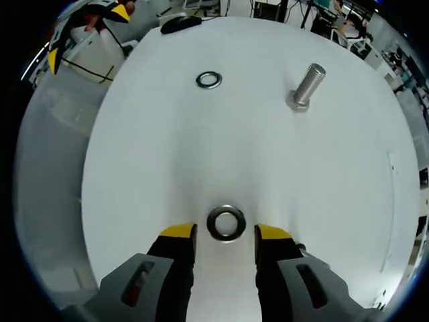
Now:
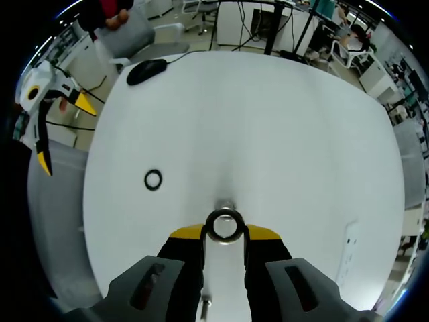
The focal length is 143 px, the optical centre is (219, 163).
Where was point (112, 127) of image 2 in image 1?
[145, 58]
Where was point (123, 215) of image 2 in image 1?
[154, 125]
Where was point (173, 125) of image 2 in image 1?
[221, 47]
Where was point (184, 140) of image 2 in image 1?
[237, 54]
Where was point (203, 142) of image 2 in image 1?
[256, 57]
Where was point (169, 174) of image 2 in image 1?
[226, 74]
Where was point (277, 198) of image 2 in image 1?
[334, 105]
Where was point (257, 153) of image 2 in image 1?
[305, 70]
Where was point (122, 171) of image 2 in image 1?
[160, 81]
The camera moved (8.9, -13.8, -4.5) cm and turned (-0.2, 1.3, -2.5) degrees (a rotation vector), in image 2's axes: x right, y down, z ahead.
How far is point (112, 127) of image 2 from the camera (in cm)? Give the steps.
In image 1: (145, 58)
Lens distortion: too large to triangulate
Estimated depth ~ 23.5 cm
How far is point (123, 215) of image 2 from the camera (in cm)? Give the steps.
In image 1: (154, 125)
Lens distortion: too large to triangulate
Estimated depth ~ 19.3 cm
